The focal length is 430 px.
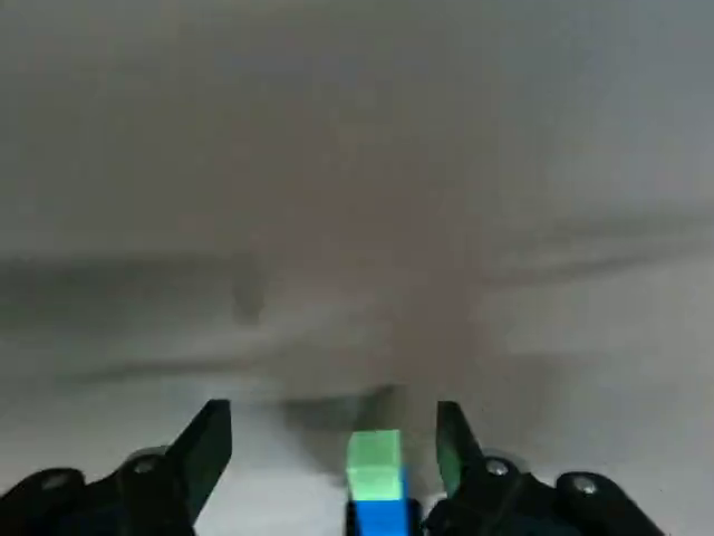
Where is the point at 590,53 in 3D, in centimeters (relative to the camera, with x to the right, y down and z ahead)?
(6.3, -6.0, 11.6)

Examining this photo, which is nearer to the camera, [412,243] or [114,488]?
[114,488]

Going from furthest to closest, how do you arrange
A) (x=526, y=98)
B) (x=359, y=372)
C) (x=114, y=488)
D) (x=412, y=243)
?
1. (x=359, y=372)
2. (x=412, y=243)
3. (x=526, y=98)
4. (x=114, y=488)

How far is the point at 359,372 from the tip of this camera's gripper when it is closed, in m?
0.02

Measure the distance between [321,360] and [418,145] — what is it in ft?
0.29

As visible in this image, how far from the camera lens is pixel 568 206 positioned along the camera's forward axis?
136 mm

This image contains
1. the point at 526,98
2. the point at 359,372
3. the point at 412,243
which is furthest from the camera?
the point at 359,372

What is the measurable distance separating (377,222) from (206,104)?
63mm

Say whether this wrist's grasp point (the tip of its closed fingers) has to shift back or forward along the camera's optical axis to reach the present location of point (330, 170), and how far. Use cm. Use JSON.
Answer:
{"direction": "back", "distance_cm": 2.0}

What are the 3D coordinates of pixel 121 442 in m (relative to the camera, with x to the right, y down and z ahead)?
(-0.109, 0.077, 0.196)

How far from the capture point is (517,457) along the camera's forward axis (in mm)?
183

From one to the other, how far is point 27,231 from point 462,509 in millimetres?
164

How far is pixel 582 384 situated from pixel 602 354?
0.01 meters

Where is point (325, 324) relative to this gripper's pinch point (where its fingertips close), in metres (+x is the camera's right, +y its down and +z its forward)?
(-0.004, -0.032, 0.005)

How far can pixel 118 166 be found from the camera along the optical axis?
0.461ft

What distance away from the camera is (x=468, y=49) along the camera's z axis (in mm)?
117

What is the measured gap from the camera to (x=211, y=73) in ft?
0.41

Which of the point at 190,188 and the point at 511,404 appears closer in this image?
the point at 190,188

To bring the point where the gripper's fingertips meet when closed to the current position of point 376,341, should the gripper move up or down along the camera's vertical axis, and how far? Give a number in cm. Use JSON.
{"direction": "up", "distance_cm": 2.6}

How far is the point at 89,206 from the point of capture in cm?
14.7

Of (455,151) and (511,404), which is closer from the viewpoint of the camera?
(455,151)

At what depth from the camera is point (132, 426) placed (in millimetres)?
191

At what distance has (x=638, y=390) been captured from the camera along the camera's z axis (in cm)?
16.4

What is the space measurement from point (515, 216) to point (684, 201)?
50mm

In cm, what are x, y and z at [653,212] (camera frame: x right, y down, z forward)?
(9.2, -1.9, 13.4)

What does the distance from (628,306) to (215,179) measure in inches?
5.77

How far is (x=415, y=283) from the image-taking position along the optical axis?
0.496ft
